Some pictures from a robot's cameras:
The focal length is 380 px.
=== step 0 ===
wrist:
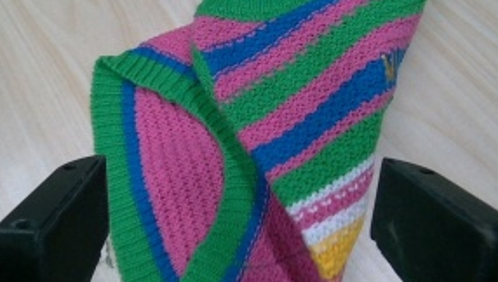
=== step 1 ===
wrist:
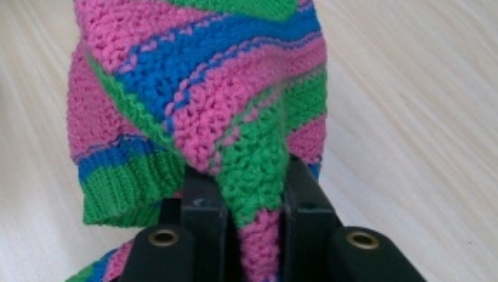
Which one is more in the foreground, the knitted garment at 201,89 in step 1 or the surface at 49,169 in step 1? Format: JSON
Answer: {"answer": "knitted garment at 201,89 in step 1"}
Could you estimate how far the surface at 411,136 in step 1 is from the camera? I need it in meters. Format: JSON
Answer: {"answer_m": 0.270}
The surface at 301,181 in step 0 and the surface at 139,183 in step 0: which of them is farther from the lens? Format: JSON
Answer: {"answer": "surface at 139,183 in step 0"}
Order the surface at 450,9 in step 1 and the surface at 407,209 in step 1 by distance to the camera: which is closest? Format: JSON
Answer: {"answer": "surface at 407,209 in step 1"}
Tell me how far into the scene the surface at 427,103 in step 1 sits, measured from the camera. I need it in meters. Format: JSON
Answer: {"answer_m": 0.281}
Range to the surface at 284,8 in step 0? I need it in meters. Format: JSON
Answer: {"answer_m": 0.205}
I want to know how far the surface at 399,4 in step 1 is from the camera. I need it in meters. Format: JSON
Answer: {"answer_m": 0.316}
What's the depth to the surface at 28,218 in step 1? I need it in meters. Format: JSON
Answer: {"answer_m": 0.221}
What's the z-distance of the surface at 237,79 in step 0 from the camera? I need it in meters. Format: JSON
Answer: {"answer_m": 0.187}
